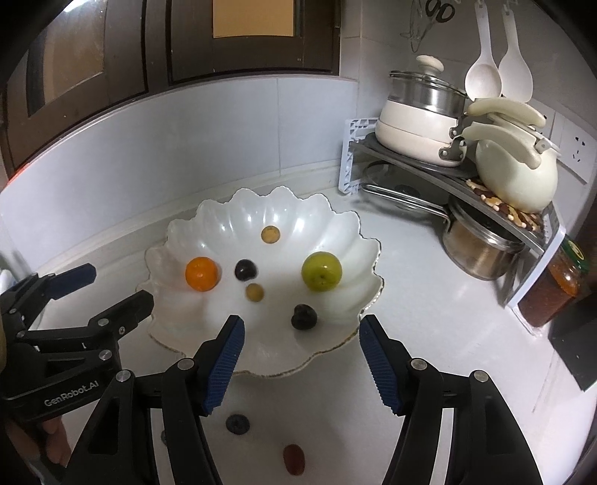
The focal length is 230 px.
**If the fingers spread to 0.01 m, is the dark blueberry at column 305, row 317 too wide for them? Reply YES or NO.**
YES

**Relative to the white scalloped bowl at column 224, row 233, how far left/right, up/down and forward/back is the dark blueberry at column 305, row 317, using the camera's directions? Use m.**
right: 0.120, down: 0.098, back: 0.100

